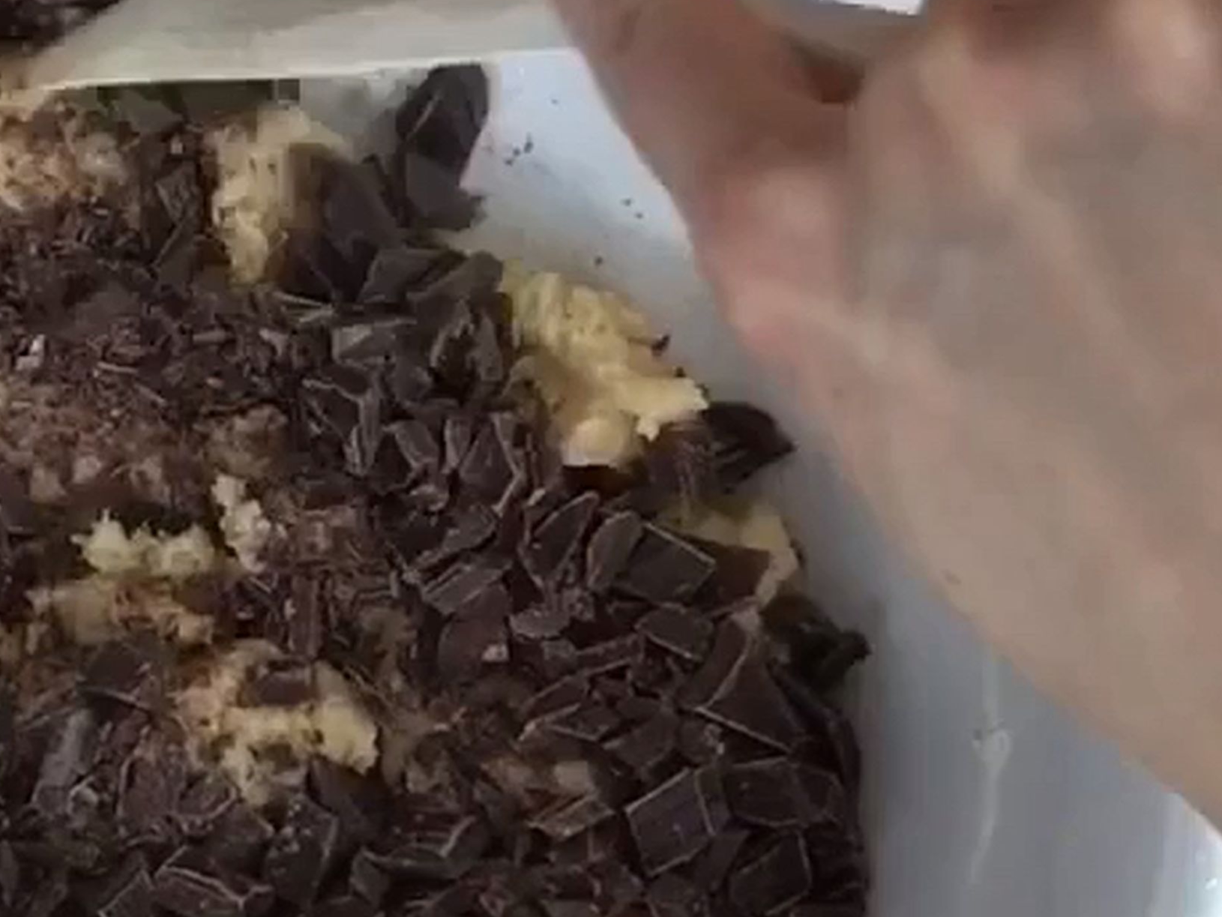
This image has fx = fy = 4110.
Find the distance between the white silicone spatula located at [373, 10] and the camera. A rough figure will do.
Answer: Approximately 0.45 meters.
